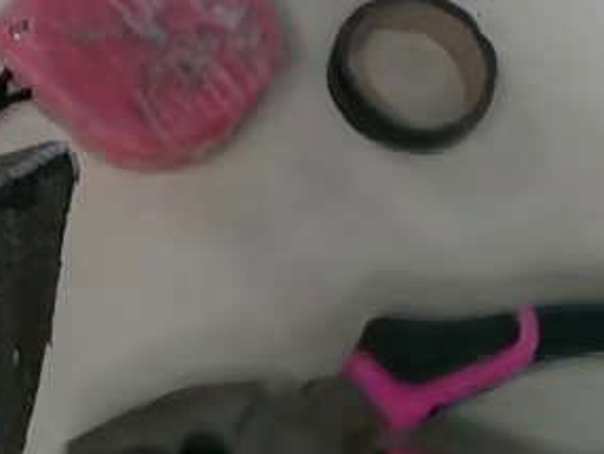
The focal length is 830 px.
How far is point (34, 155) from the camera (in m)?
0.093
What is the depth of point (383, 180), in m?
0.210
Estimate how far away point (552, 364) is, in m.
0.192
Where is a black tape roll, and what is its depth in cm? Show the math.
Location: (427, 13)
Edges: (337, 34), (487, 109)
Apparent span = √((487 - 337)² + (109 - 34)²) = 168 px
True span ≈ 4.2 cm
Distance from the camera = focal length × true span / apparent span = 830 × 4.2 / 168 = 20.8 cm
